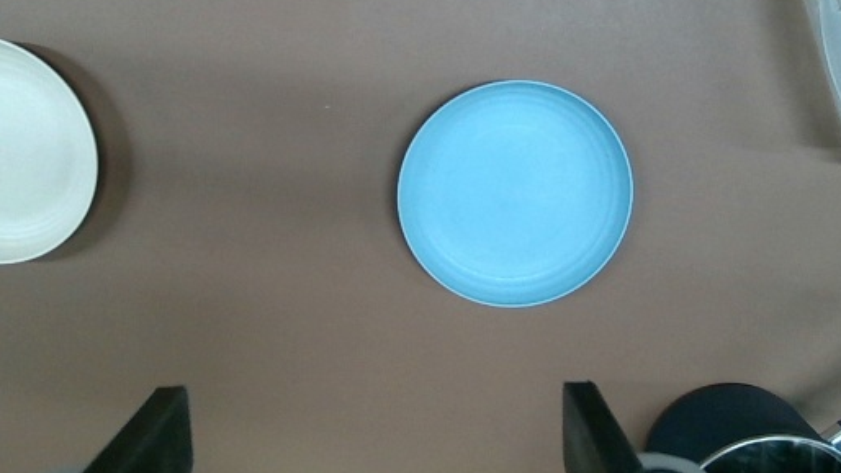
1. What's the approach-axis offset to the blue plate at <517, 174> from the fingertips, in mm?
395
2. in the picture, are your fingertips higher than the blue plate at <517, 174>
no
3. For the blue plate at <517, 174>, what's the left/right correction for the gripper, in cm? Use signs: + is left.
-9.9
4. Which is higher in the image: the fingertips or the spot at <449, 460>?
the fingertips
